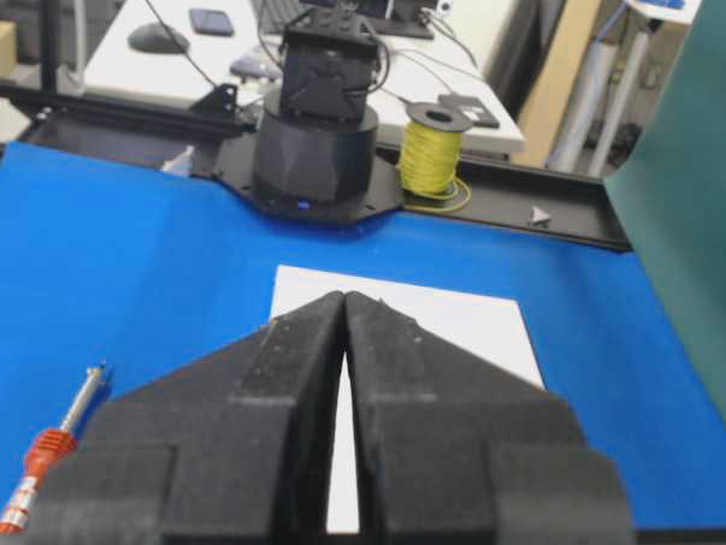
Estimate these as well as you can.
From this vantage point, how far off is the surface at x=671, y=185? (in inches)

28.2

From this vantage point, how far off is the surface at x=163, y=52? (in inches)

44.0

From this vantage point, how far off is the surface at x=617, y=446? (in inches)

21.8

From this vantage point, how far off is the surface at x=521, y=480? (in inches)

2.9

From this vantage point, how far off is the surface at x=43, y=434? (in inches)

17.7

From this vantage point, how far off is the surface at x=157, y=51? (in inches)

43.9

